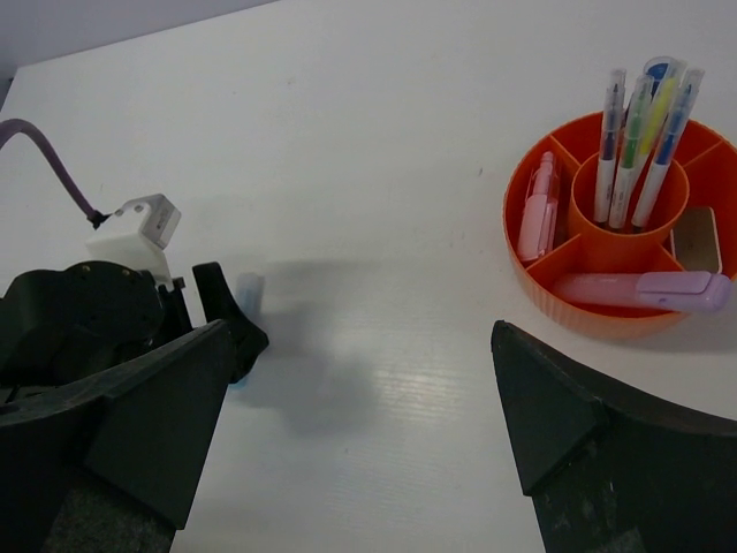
In this image, the depth of the surface at (x=650, y=23) is roughly 0.420 m.
The surface at (x=105, y=32) lies at roughly 0.714 m from the camera.
From the lens, the surface at (x=174, y=192) is about 0.555 m away.
The surface at (x=261, y=347) has a depth from the camera of 0.436 m.
